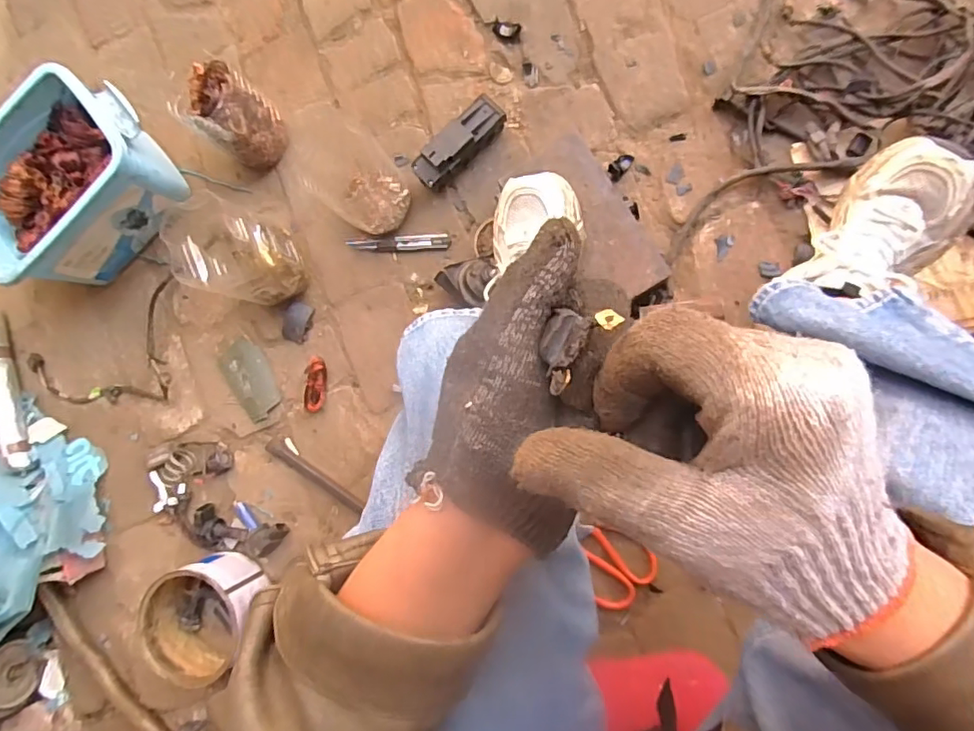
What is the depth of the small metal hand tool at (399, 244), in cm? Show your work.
Edges: (348, 246), (451, 241)
Real size across the view ≈ 14.7 cm
Size in the image = √((451 − 348)² + (246 − 241)²) = 103 px
Focal length ≈ 560 px
Distance = focal length × real size / size in the image = 560 × 14.7 / 103 = 79.9 cm
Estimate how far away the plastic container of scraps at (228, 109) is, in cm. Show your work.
Edges: (188, 80), (285, 152)
Real size across the view ≈ 16.8 cm
Size in the image = √((285 − 188)² + (152 − 80)²) = 121 px
Distance = focal length × real size / size in the image = 560 × 16.8 / 121 = 77.8 cm
